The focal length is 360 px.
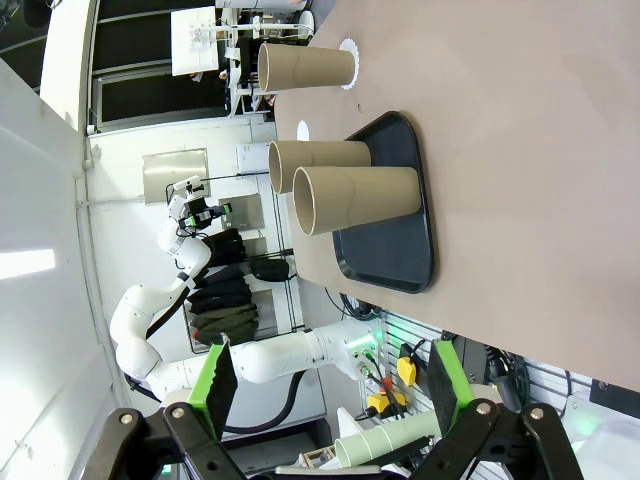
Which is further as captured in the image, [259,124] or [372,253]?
[259,124]

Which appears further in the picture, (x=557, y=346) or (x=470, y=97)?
(x=470, y=97)

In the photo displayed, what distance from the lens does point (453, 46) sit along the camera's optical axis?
0.35m

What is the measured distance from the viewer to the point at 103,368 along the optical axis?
132.79 inches

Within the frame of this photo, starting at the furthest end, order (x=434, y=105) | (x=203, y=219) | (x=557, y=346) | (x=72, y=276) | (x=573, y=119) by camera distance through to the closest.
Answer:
1. (x=72, y=276)
2. (x=203, y=219)
3. (x=434, y=105)
4. (x=557, y=346)
5. (x=573, y=119)

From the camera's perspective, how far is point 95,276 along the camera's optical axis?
3.56 metres

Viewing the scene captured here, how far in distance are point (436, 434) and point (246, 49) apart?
10.169 feet

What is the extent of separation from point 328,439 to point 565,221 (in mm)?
5146

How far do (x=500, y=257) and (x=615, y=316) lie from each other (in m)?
0.15

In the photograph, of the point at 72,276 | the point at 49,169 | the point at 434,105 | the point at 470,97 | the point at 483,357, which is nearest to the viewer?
the point at 470,97

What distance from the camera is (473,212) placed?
38.7 cm

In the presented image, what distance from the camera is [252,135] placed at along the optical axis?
4.19 m

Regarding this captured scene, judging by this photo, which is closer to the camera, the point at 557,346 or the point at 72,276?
the point at 557,346

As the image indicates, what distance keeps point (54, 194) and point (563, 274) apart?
3669 mm

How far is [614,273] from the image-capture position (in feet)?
0.75

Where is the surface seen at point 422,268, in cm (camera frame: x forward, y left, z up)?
(50.0, -14.2, -2.3)

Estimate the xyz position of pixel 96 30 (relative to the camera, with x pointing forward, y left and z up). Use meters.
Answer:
(3.307, 2.822, 2.775)

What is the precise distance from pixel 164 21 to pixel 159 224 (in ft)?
8.48

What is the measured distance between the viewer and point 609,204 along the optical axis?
0.23 metres

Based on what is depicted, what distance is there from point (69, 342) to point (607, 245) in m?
3.58

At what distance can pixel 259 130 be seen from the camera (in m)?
4.21

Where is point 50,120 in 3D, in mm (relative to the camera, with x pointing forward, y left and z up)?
(2541, 2516, 1221)

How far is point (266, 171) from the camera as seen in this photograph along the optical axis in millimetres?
4233
